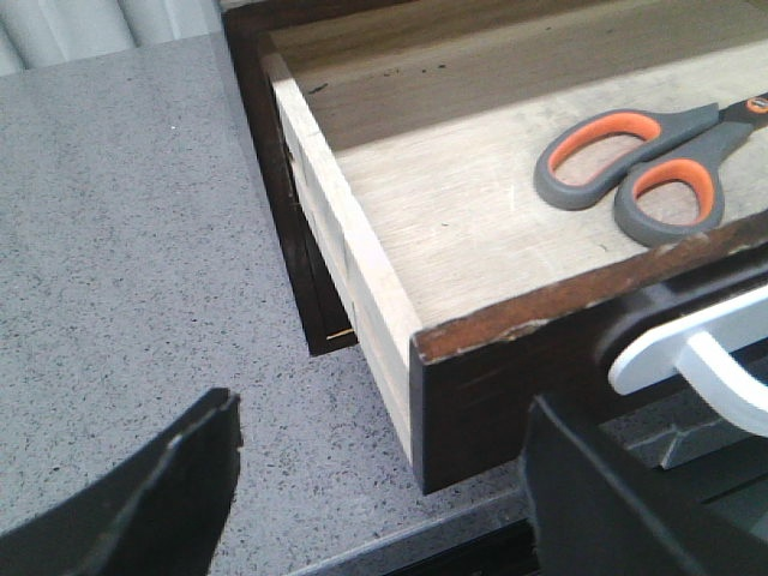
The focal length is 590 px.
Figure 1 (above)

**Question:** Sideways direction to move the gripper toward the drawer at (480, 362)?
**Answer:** Right

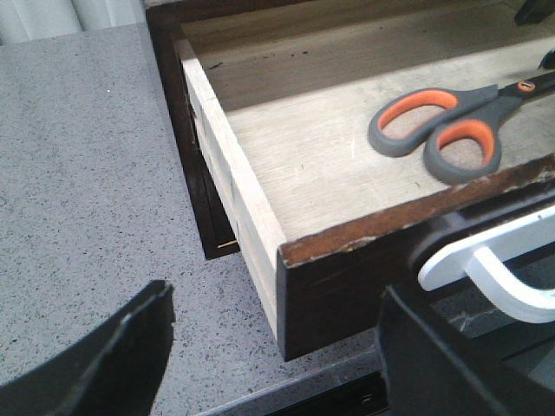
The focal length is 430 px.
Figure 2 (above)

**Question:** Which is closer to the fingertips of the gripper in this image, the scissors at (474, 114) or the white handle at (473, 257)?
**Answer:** The white handle

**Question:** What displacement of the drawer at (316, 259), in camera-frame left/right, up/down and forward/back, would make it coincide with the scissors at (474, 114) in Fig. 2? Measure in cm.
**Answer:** Right 11.4 centimetres, up 7.0 centimetres and forward 14.3 centimetres

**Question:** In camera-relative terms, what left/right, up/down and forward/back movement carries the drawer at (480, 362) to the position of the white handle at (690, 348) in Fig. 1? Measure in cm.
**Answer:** Right 6.0 centimetres, up 0.0 centimetres and forward 2.2 centimetres

